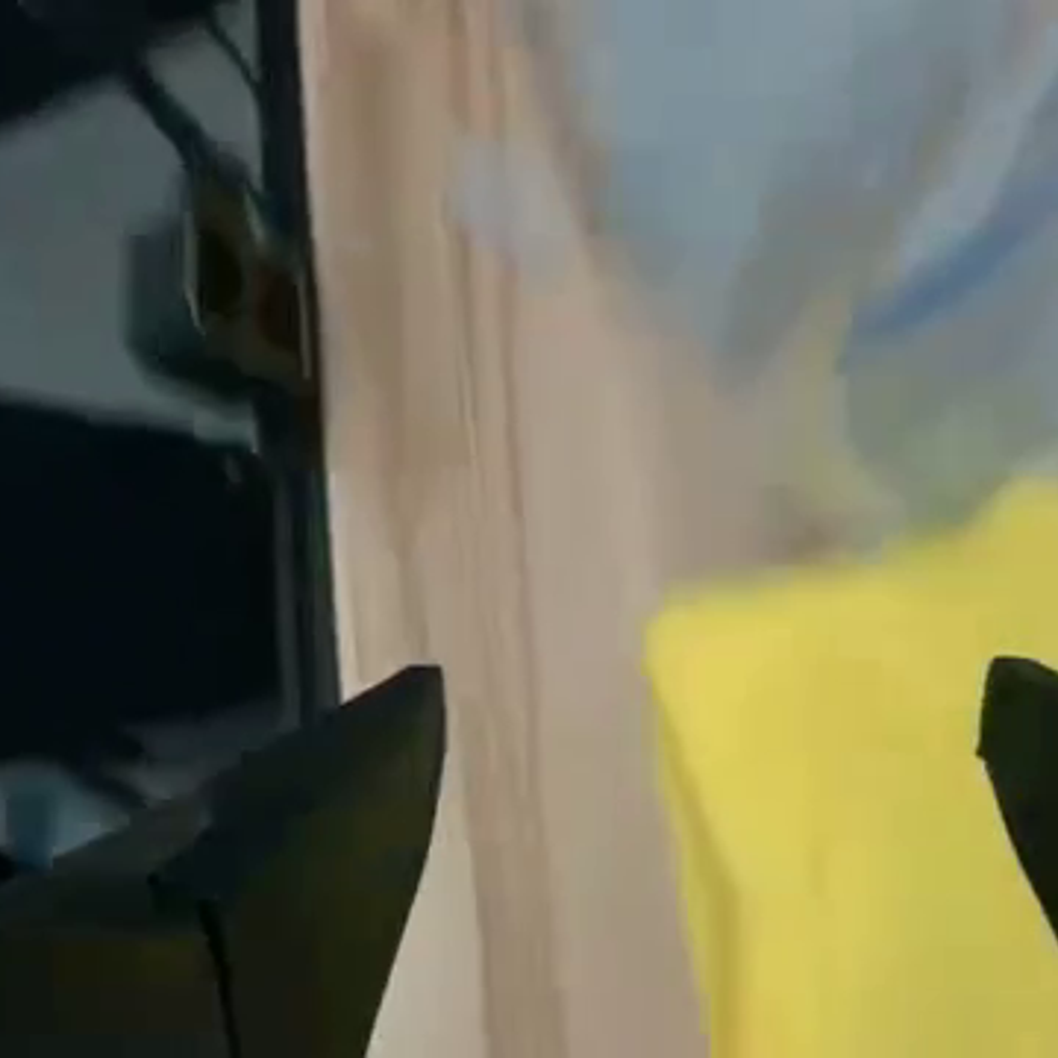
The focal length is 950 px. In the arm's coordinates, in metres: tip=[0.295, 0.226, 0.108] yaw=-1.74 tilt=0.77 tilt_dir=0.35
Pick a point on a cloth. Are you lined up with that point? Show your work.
Cloth: pixel (883, 768)
Where the gripper would land if lowered vertically: (891, 752)
Error right in the picture ≈ -0.001 m
Error up in the picture ≈ -0.003 m
Picture right, in the arm's axes = (cos(yaw), sin(yaw)) = (cos(-1.74), sin(-1.74)) = (-0.168, -0.986)
Picture up, in the arm's axes = (-sin(yaw), cos(yaw)) = (0.986, -0.168)
Move = error right × picture right + error up × picture up = -0.001 × (-0.168, -0.986) + (-0.003) × (0.986, -0.168) = (-0.003, 0.001) m
Target = tip + move = (0.295, 0.226) + (-0.003, 0.001) = (0.292, 0.227) m
Distance to move = √((-0.003)² + 0.001²) = 0.003 m
Lined up (within 0.02 m)? 0.003 < 0.02, so yes
